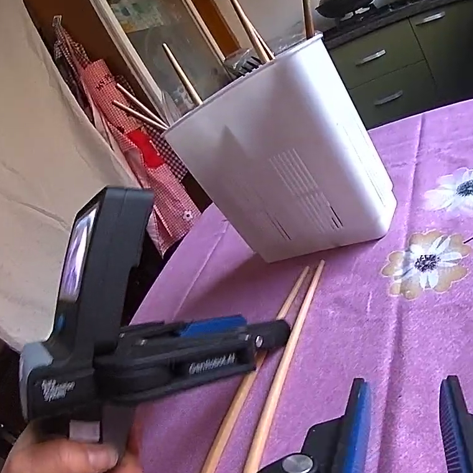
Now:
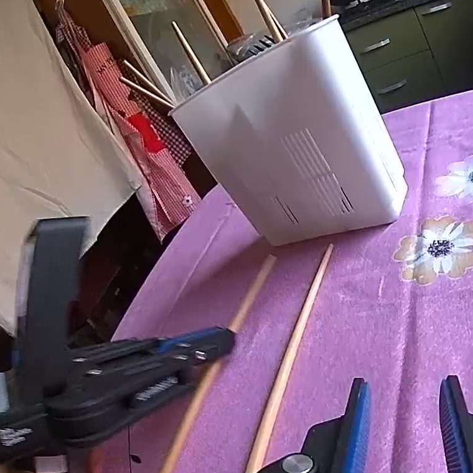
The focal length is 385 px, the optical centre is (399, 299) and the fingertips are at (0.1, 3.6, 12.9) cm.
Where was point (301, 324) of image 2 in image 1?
[293, 340]
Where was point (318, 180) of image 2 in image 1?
[307, 198]
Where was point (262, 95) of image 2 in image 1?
[250, 116]
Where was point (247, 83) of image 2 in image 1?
[234, 105]
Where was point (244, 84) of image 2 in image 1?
[232, 106]
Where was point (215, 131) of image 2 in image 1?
[206, 151]
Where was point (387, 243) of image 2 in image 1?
[375, 258]
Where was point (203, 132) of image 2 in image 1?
[194, 152]
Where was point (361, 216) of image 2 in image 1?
[351, 232]
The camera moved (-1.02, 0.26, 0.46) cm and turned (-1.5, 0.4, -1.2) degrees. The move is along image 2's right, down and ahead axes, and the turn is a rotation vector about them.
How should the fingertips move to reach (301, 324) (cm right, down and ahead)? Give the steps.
Match in image 1: (293, 340)
Lens distortion: too large to triangulate
Depth ≈ 25.3 cm
Right of the camera ≈ -6.6 cm
Down from the camera ≈ 1.7 cm
Offset = (right, down, depth) − fingertips = (-6.6, 1.7, 25.3) − (0.1, 3.6, 12.9) = (-6.7, -1.9, 12.4) cm
Would the fingertips close on that exact spot? no
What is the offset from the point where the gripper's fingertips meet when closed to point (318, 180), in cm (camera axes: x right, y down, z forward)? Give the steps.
Match in image 1: (307, 198)
Lens distortion: too large to triangulate
Depth ≈ 26.8 cm
Right of the camera ≈ -5.9 cm
Down from the camera ≈ -8.7 cm
Offset = (right, down, depth) − fingertips = (-5.9, -8.7, 26.8) − (0.1, 3.6, 12.9) = (-6.0, -12.3, 13.9) cm
Would the fingertips close on that exact spot? no
